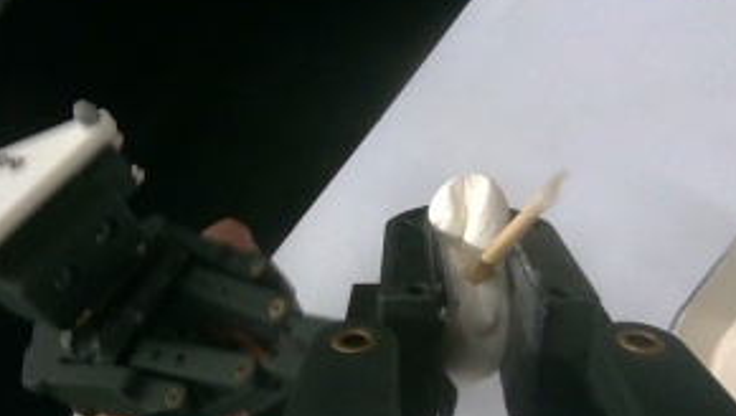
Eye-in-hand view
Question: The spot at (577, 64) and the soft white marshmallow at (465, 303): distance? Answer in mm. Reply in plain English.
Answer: approx 273 mm

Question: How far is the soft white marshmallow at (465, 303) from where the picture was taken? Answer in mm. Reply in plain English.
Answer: About 92 mm.

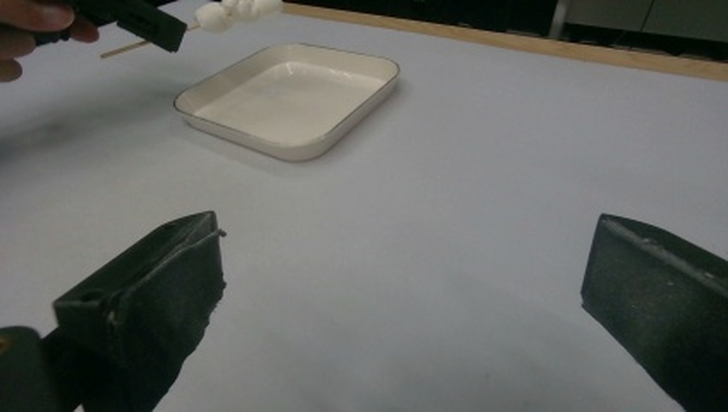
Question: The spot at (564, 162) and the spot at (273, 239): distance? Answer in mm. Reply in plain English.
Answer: approx 189 mm

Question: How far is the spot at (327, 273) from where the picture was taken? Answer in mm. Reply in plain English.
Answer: About 189 mm.

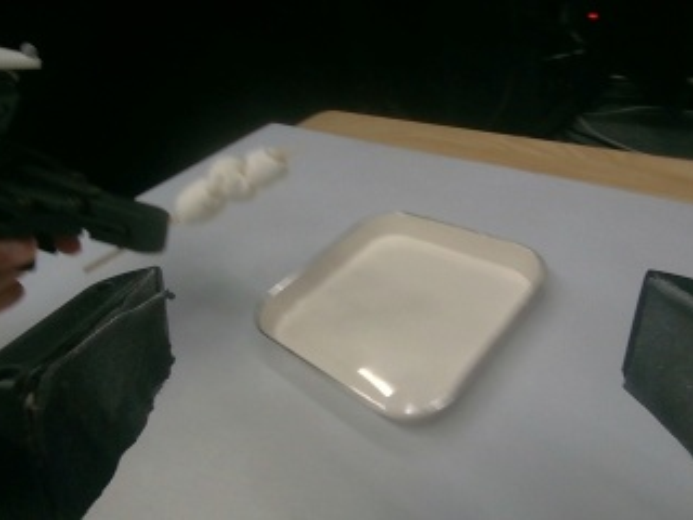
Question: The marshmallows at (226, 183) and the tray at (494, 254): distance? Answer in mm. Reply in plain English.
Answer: approx 185 mm

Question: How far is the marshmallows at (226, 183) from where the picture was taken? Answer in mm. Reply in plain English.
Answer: About 242 mm.

